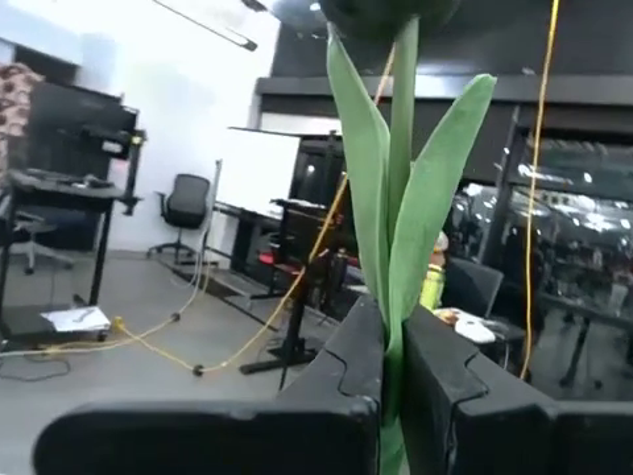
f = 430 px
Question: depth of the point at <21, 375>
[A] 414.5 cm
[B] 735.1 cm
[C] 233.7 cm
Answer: C

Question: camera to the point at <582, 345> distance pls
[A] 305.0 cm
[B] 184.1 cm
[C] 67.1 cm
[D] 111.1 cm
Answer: A

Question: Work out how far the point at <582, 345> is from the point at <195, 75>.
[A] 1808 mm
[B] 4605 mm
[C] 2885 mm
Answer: B

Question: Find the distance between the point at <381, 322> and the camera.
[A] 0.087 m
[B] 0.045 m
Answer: A

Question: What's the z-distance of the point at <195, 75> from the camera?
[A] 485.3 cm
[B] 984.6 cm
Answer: A

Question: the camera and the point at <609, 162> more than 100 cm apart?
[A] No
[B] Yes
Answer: B

